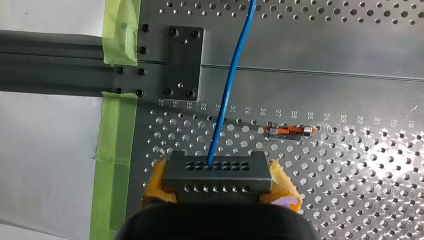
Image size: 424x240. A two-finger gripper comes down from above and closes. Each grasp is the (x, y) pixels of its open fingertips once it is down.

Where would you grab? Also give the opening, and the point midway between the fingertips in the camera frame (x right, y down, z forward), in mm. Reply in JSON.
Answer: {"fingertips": [[285, 147], [286, 113]], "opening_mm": 29, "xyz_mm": [63, 2, 261]}

